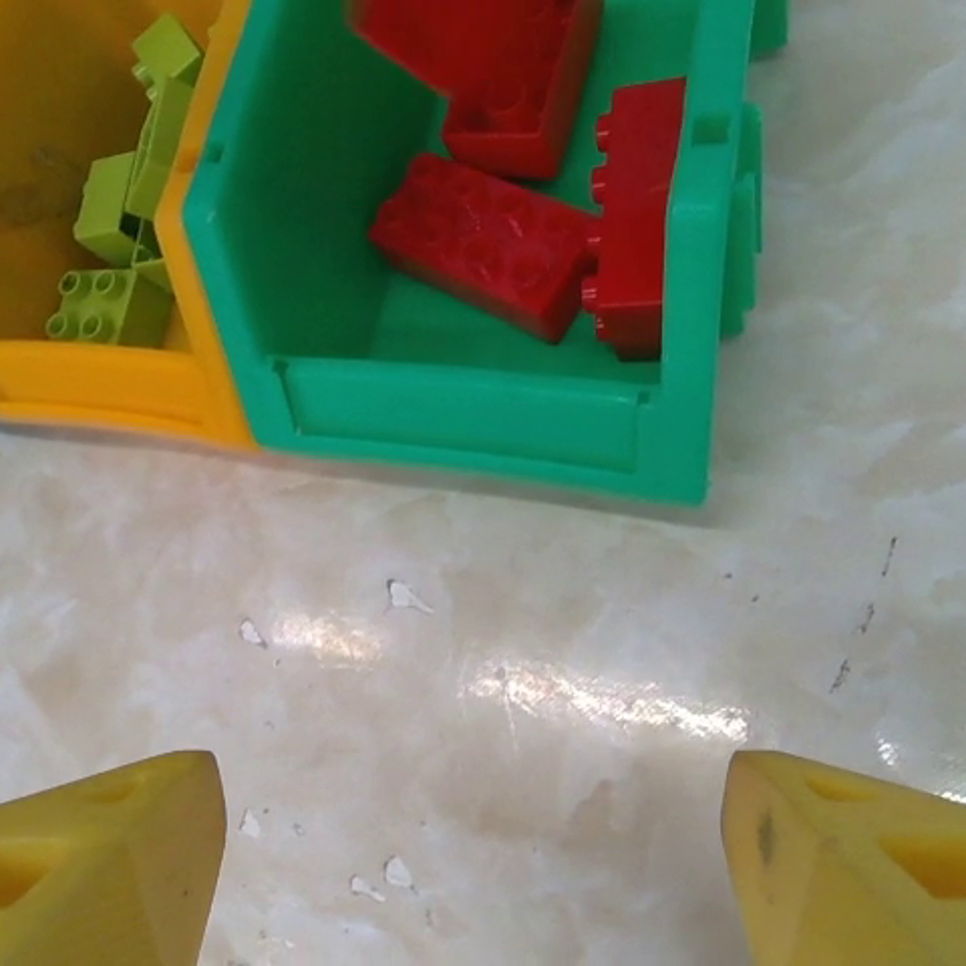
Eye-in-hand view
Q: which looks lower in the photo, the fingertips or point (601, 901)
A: point (601, 901)
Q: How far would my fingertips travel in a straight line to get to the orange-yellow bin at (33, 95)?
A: roughly 11.0 in
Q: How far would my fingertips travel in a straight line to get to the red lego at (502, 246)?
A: roughly 6.5 in
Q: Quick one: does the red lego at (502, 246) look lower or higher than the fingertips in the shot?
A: higher
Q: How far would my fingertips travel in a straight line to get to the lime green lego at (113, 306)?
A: roughly 9.3 in
